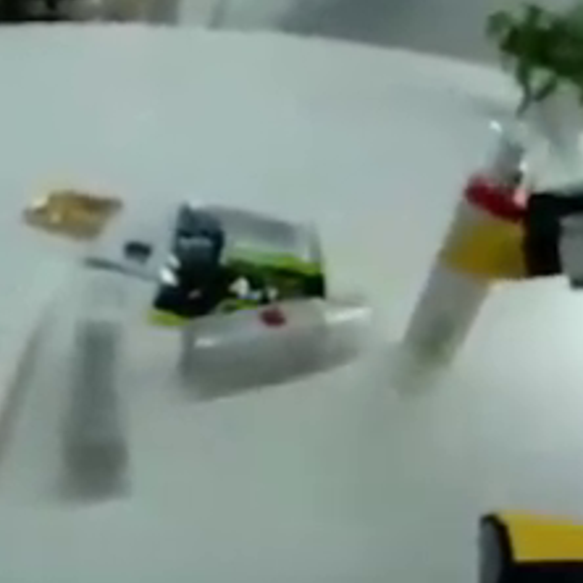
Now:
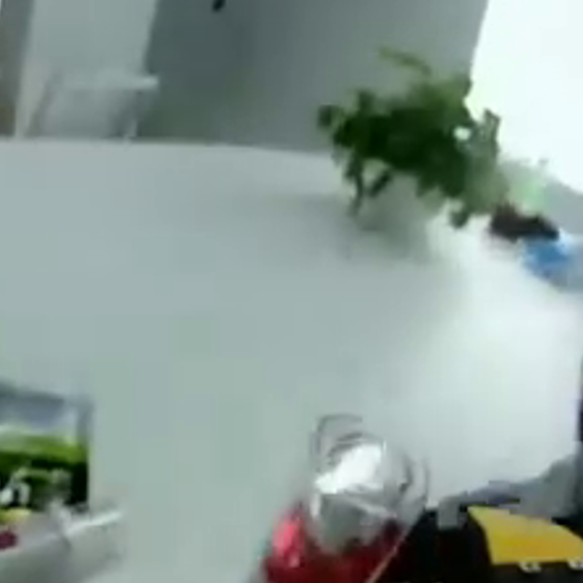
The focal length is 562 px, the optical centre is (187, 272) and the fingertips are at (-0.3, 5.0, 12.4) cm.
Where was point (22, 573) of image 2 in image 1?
[288, 351]
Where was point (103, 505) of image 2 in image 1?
[348, 303]
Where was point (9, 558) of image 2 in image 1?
[277, 335]
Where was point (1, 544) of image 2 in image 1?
[272, 321]
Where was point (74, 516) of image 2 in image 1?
[329, 307]
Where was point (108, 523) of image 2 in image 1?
[355, 318]
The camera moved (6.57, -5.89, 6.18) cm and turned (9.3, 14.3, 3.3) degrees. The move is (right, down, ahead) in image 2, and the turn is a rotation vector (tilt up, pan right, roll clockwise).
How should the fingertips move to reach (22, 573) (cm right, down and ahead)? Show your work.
Match in image 1: (288, 351)
Lens distortion: too large to triangulate
Depth by eye ~ 24.6 cm
Right of the camera ~ -8.4 cm
Down from the camera ~ 15.2 cm
Offset = (right, down, depth) - fingertips = (-8.4, 15.2, 24.6) - (-0.3, 5.0, 12.4) = (-8.1, 10.2, 12.2) cm
If I closed now, would that point be between the fingertips? no
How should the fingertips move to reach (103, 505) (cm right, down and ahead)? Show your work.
Match in image 1: (348, 303)
Lens distortion: too large to triangulate
Depth by eye ~ 30.0 cm
Right of the camera ~ -4.8 cm
Down from the camera ~ 13.3 cm
Offset = (right, down, depth) - fingertips = (-4.8, 13.3, 30.0) - (-0.3, 5.0, 12.4) = (-4.5, 8.3, 17.6) cm
If I closed now, would that point be between the fingertips? no
